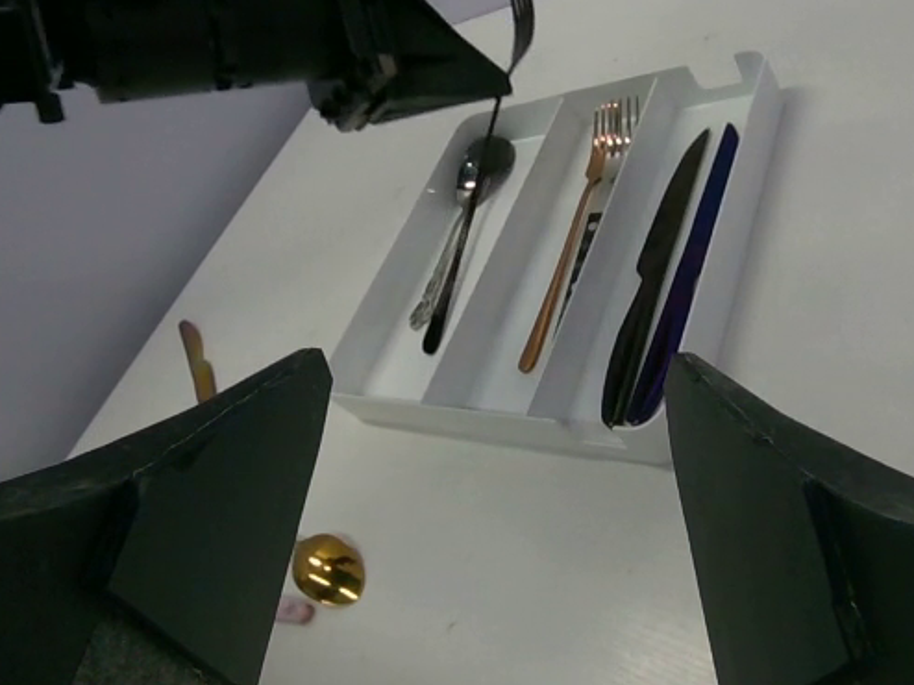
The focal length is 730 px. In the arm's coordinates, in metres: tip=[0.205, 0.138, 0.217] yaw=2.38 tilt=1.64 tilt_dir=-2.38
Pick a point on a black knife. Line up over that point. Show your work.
Black knife: at (655, 258)
Going straight down, the gripper lands at: (811, 651)
Error right in the picture: about -0.028 m
Error up in the picture: about 0.221 m
Picture right, in the arm's axes = (cos(yaw), sin(yaw)) = (cos(2.38), sin(2.38)) = (-0.724, 0.690)
Picture up, in the arm's axes = (-sin(yaw), cos(yaw)) = (-0.690, -0.724)
Move = error right * picture right + error up * picture up = -0.028 * (-0.724, 0.690) + 0.221 * (-0.690, -0.724) = (-0.132, -0.179) m
Goal = tip + move = (0.205, 0.138) + (-0.132, -0.179) = (0.073, -0.041) m
Distance to move = sqrt((-0.132)^2 + (-0.179)^2) = 0.222 m
Lined up before moving (within 0.02 m)? 0.222 >= 0.02, so no
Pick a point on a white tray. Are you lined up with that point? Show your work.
White tray: at (465, 391)
Going straight down, the gripper lands at: (811, 651)
Error right in the picture: about -0.164 m
Error up in the picture: about 0.176 m
Picture right, in the arm's axes = (cos(yaw), sin(yaw)) = (cos(2.38), sin(2.38)) = (-0.724, 0.690)
Picture up, in the arm's axes = (-sin(yaw), cos(yaw)) = (-0.690, -0.724)
Move = error right * picture right + error up * picture up = -0.164 * (-0.724, 0.690) + 0.176 * (-0.690, -0.724) = (-0.003, -0.241) m
Goal = tip + move = (0.205, 0.138) + (-0.003, -0.241) = (0.202, -0.103) m
Distance to move = sqrt((-0.003)^2 + (-0.241)^2) = 0.241 m
Lined up (within 0.02 m)? 0.241 >= 0.02, so no
